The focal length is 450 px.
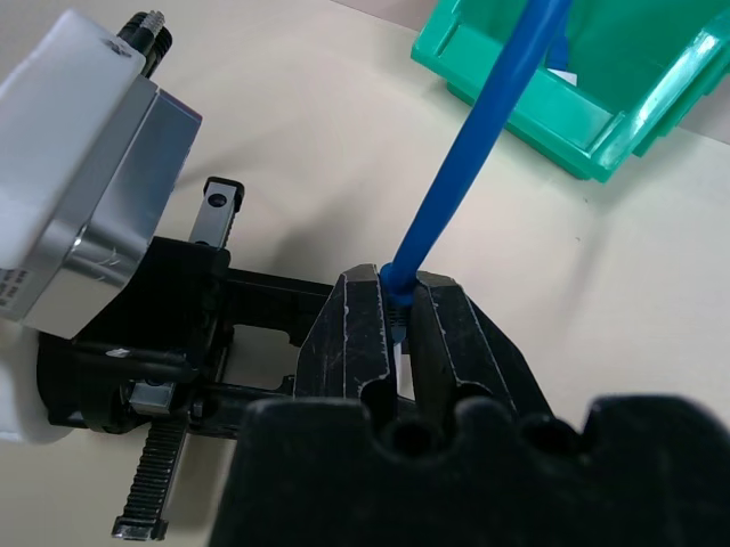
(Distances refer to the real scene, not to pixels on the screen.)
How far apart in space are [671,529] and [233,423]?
0.107 metres

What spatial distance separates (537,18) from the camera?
2.74 inches

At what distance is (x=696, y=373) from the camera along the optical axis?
16.9 centimetres

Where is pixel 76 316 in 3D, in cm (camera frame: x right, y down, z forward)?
(-5.3, 0.8, 8.4)

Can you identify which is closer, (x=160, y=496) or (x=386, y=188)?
(x=160, y=496)

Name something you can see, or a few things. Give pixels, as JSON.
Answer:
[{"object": "blue cable", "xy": [479, 160]}]

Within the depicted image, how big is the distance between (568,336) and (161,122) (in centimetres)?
15.8

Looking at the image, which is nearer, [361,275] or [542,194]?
[361,275]

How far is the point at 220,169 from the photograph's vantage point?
0.674 feet

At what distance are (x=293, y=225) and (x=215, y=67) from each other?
116mm

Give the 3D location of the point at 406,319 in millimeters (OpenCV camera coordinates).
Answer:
(12, 12, 116)

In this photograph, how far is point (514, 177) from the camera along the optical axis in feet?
0.721

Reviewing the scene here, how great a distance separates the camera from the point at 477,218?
0.673 ft

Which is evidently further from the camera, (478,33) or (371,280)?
(478,33)

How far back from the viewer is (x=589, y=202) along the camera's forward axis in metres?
0.214

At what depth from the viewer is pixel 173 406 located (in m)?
0.118

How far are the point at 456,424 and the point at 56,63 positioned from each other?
0.088 meters

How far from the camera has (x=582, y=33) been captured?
0.272 m
